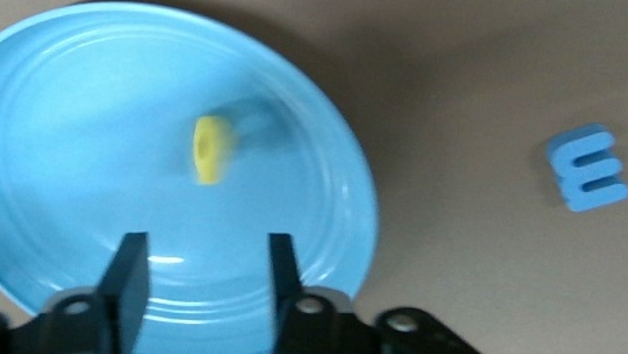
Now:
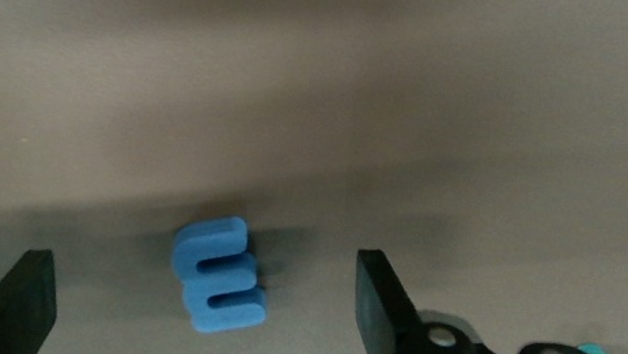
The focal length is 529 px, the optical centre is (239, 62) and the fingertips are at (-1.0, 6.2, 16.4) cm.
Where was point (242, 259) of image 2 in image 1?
[607, 152]
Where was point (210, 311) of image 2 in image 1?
[583, 194]
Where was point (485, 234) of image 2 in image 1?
out of view
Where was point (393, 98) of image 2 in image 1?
out of view
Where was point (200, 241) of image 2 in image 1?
[572, 144]
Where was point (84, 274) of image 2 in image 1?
[486, 182]
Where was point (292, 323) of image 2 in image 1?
out of view
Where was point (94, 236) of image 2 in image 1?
[492, 153]
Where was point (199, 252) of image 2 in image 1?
[572, 152]
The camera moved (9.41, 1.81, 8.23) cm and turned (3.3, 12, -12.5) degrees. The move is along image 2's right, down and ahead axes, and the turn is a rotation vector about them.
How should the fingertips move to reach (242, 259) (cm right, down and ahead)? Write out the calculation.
Same point in image 1: (607, 152)
Lens distortion: small
With the camera's turn undone = (607, 152) rotated by (-3.3, -12, 12.5) degrees = (439, 232)
Disparity in x = 439 - 242 = 197 px
Pixels from centre = 439 - 239 = 200 px
Depth = (focal length * move right - pixels from centre * move ahead) / disparity = (529 * 9.41 - 200 * 8.23) / 197 = (4977.89 - 1646) / 197 = 3331.89 / 197 = 16.9 cm
Right of the camera = (x - centre x) * depth / focal length = (242 - 239) * 16.9 / 529 = 0.1 cm
Down from the camera = (y - centre y) * depth / focal length = (259 - 62) * 16.9 / 529 = 6.3 cm
Offset = (right, down, depth) - fingertips = (0.1, 6.3, 16.9) - (-1.0, 6.2, 16.4) = (1.1, 0.1, 0.5) cm
Between the fingers? yes
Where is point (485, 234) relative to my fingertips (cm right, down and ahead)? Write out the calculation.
Same point in image 1: out of view, so can't triangulate
Depth ≈ 16.0 cm
Right of the camera = (x - centre x) * depth / focal length = (485 - 239) * 16.0 / 529 = 7.4 cm
Down from the camera = (y - centre y) * depth / focal length = (234 - 62) * 16.0 / 529 = 5.2 cm
Offset = (right, down, depth) - fingertips = (7.4, 5.2, 16.0) - (-1.0, 6.2, 16.4) = (8.4, -1.0, -0.4) cm
Between the fingers? no
